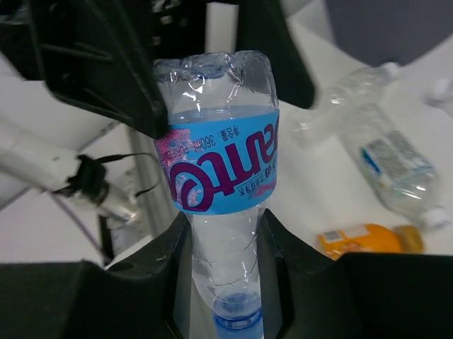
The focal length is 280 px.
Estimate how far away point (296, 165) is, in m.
0.48
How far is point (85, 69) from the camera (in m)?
0.13
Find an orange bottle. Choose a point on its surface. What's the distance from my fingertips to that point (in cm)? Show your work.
Where the fingertips would meet: at (226, 215), depth ≈ 14.9 cm
Orange bottle: at (370, 236), depth ≈ 32.2 cm
Ahead = object depth - fingertip depth = 32.2 - 14.9 = 17.3 cm
Right of the fingertips ≈ 16.6 cm
Down from the fingertips ≈ 5.3 cm
Straight-line distance = sqrt(ahead^2 + right^2 + down^2) = sqrt(17.3^2 + 16.6^2 + 5.3^2) = 24.6 cm
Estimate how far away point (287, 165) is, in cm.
49.0
